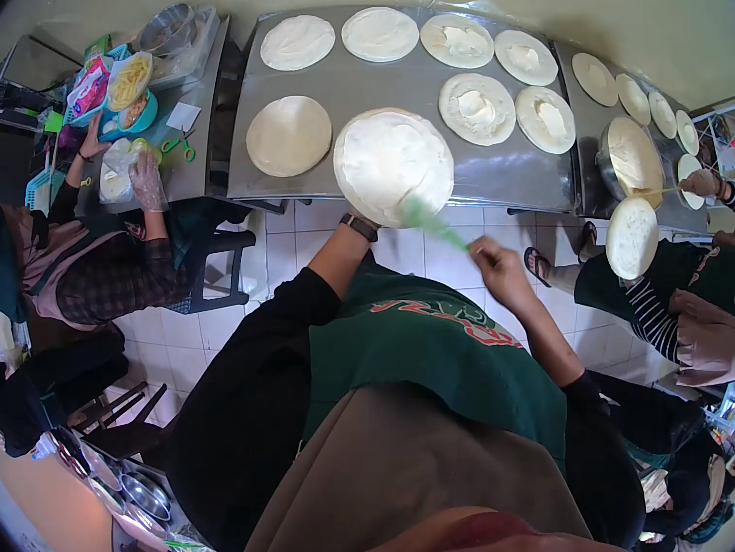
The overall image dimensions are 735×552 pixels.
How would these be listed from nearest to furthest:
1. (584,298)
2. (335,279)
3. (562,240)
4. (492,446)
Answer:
(492,446), (335,279), (584,298), (562,240)

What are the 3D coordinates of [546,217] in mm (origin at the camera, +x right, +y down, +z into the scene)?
(925, -298, 1314)

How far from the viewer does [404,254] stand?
1.352m

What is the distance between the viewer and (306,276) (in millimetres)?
425

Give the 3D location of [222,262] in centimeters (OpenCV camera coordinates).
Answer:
(-72.9, -6.5, 136.6)

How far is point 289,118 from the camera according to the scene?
23.71 inches

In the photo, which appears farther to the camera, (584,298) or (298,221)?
(298,221)

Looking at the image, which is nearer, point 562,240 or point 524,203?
point 524,203

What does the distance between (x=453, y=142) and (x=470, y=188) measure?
11.7 cm

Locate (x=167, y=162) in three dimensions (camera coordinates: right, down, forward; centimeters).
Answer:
(-52.4, -28.7, 60.0)

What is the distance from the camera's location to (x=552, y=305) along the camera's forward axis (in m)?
1.391

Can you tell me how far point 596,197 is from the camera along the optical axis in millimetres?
637

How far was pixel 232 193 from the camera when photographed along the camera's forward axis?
641 millimetres

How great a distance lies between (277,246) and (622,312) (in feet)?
4.596

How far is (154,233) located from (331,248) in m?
0.494

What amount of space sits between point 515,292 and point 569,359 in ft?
0.429

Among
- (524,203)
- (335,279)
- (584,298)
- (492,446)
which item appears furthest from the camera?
(584,298)

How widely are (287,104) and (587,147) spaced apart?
0.828 m

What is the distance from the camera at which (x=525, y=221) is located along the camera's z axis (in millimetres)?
1316

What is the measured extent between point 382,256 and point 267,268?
556 mm

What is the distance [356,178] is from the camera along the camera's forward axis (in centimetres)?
41.3

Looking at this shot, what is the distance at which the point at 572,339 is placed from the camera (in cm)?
138.2
